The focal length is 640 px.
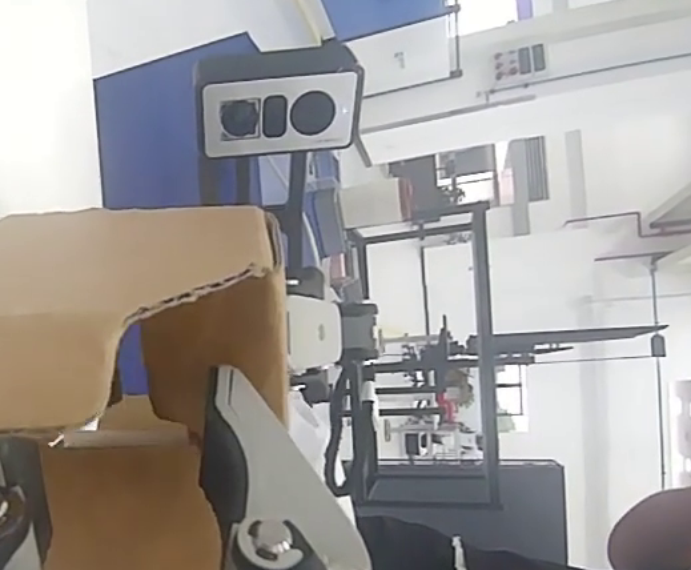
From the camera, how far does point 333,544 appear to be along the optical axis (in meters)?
0.09

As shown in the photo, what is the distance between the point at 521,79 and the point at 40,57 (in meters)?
6.05

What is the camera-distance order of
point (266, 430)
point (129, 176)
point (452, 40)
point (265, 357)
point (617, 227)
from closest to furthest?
point (266, 430) < point (265, 357) < point (129, 176) < point (452, 40) < point (617, 227)

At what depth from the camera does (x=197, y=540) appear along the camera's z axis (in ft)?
0.47

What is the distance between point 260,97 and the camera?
27.2 centimetres

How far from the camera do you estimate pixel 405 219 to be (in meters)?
1.25

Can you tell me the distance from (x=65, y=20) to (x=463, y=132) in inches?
234.95

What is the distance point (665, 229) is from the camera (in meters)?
7.40

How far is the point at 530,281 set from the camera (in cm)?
714.1

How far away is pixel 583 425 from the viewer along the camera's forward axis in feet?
20.59

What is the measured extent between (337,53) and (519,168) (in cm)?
719.1

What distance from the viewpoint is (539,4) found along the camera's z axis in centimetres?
633.2

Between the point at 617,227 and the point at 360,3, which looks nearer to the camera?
the point at 360,3

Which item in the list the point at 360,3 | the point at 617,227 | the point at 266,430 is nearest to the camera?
the point at 266,430

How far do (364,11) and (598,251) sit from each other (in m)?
3.39

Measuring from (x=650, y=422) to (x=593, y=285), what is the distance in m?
1.48

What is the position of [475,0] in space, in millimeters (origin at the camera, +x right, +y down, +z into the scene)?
(1047, -2404, 6402)

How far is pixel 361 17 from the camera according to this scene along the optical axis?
542.3cm

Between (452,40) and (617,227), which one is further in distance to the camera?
(617,227)

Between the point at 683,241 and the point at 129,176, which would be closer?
the point at 129,176

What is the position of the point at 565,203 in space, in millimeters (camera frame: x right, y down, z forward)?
(2045, -750, 7263)

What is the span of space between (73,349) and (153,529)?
7.3 centimetres

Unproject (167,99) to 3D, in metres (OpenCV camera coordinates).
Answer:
(-0.204, -0.220, 0.762)
